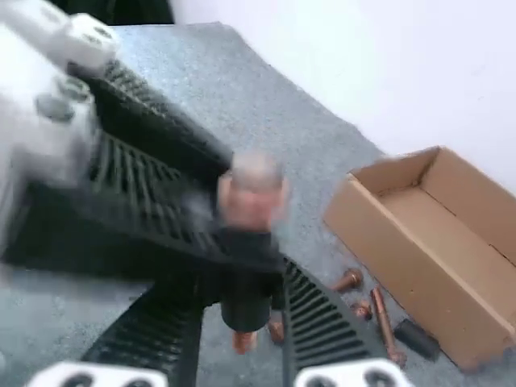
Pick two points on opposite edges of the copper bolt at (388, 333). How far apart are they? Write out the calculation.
Real size ≈ 7.2 cm
Endpoints: (371, 290), (401, 366)
Size in pixels = √((401 − 371)² + (366 − 290)²) = 82 px
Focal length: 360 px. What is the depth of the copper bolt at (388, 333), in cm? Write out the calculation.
Depth = focal length × real size / size in pixels = 360 × 7.2 / 82 = 31.6 cm
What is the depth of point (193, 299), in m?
0.100
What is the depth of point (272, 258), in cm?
11.8
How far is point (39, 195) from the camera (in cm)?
6.5
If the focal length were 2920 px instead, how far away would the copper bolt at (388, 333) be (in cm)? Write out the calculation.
Depth = focal length × real size / size in pixels = 2920 × 7.2 / 82 = 256.4 cm
